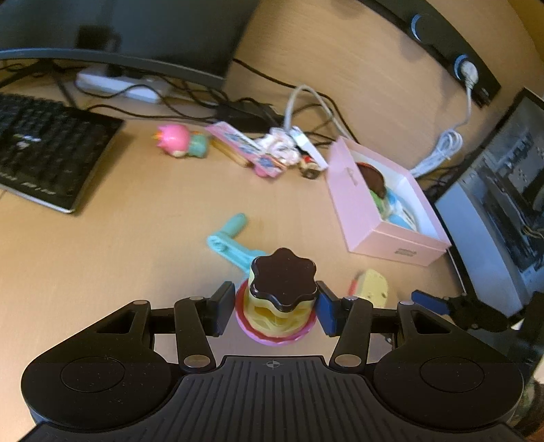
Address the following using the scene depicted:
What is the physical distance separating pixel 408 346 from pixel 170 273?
199 mm

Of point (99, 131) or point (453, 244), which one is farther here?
point (453, 244)

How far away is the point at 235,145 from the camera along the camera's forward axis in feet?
1.078

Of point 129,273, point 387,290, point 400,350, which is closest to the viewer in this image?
point 400,350

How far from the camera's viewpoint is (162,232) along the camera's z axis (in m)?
0.231

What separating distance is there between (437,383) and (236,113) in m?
0.398

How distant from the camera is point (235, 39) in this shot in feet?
0.769

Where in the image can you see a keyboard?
(41, 149)

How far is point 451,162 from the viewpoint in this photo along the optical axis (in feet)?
1.638

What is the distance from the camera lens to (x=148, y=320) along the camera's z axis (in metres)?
0.077

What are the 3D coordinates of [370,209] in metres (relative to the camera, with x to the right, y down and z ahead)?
(0.124, -0.015, 0.305)

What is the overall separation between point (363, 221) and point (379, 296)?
98 millimetres

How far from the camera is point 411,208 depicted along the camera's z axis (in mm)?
448

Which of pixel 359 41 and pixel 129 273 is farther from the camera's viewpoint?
pixel 359 41

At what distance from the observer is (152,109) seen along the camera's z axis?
337 millimetres

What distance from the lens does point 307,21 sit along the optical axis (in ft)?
1.030

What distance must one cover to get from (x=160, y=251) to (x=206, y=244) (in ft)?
0.153

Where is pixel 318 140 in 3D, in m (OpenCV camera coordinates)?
(0.092, -0.160, 0.486)

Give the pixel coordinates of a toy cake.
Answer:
[279, 299]
